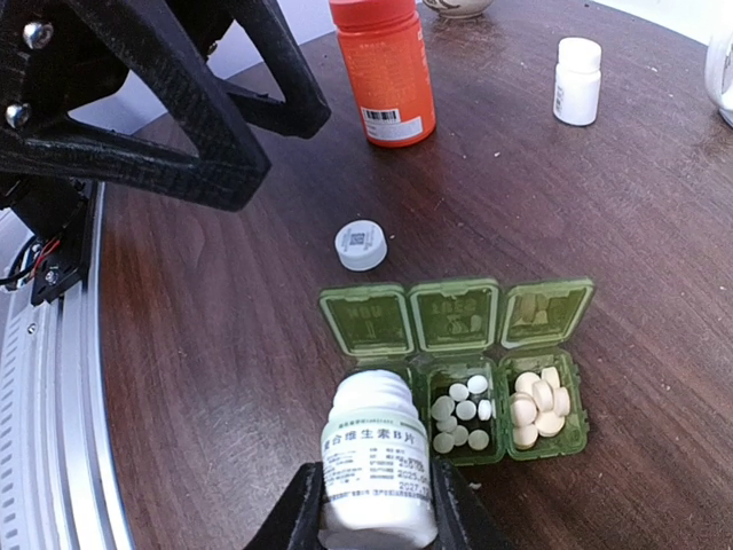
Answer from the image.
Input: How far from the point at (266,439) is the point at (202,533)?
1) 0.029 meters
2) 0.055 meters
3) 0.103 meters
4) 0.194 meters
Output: 2) 0.055 meters
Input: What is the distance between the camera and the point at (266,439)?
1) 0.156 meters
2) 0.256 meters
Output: 1) 0.156 meters
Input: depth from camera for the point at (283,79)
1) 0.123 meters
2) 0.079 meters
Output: 1) 0.123 meters
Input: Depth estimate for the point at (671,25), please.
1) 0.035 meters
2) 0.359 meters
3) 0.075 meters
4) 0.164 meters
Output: 2) 0.359 meters
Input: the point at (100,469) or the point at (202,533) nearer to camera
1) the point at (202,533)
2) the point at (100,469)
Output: 1) the point at (202,533)
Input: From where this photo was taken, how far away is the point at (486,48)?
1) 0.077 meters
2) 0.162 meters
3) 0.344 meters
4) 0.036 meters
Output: 3) 0.344 meters
